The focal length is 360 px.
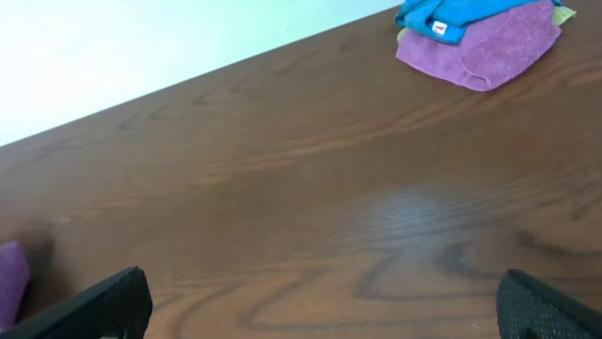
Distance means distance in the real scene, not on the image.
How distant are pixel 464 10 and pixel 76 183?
79.0cm

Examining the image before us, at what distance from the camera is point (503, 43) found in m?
0.494

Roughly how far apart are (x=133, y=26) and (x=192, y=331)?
2.117ft

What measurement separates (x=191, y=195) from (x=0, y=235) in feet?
1.491

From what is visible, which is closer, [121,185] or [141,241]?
[141,241]

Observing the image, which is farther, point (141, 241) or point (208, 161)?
point (208, 161)

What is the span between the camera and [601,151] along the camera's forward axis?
370 millimetres

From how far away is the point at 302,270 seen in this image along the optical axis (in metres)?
0.426

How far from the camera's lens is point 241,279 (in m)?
0.452

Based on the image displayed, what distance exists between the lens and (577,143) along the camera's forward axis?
387 millimetres

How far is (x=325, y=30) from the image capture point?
0.758 metres

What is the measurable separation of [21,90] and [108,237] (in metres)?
0.565

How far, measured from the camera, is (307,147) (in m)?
0.555

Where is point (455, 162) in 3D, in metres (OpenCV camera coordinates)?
(0.191, -0.008, 0.433)

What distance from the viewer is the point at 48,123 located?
982 mm

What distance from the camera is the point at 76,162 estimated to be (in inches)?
31.84

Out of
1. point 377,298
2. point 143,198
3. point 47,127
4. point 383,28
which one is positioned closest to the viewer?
point 377,298

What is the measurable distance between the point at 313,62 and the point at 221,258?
0.410 metres

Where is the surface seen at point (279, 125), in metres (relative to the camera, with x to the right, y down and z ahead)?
(-0.036, -0.076, 0.617)

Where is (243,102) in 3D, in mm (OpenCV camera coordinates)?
(-110, -129, 702)

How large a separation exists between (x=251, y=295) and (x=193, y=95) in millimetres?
512

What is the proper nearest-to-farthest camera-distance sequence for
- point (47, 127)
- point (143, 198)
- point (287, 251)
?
point (287, 251) → point (143, 198) → point (47, 127)
